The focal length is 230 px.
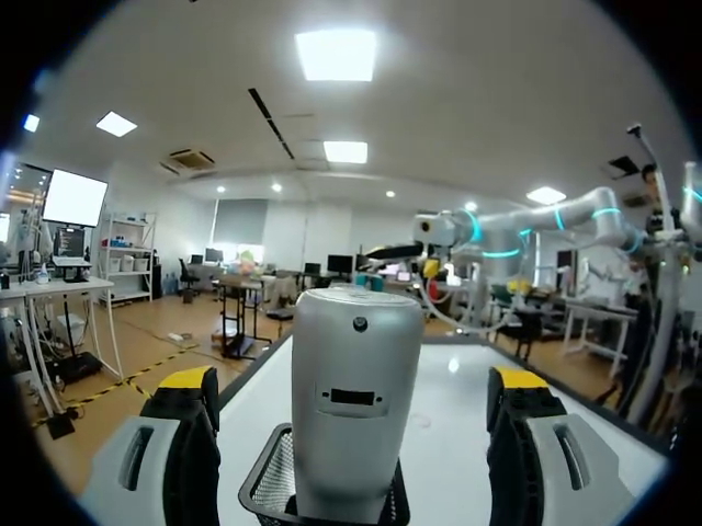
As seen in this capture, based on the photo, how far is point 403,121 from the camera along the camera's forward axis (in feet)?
7.195

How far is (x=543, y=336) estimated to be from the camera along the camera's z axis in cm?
312.3

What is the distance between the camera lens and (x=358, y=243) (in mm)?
5064

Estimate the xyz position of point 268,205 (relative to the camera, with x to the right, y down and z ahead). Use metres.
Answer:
(-2.012, -1.497, 4.901)

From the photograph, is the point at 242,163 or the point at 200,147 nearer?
the point at 200,147

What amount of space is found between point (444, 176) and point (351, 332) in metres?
4.098

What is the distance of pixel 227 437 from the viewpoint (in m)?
0.185

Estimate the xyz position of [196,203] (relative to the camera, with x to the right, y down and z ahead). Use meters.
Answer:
(-3.843, -1.635, 4.478)

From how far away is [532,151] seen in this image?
2052 millimetres

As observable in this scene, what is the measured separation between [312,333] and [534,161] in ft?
11.980

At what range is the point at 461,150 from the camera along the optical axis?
2591 millimetres

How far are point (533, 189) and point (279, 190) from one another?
5.019 metres

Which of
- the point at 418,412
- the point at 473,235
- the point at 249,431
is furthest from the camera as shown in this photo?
the point at 473,235

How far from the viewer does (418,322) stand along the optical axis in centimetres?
7.7

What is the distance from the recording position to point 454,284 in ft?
15.487

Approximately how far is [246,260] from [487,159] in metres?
3.312

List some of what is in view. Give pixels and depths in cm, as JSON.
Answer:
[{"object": "probe", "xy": [358, 328], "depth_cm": 6.8}]

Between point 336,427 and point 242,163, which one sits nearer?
point 336,427
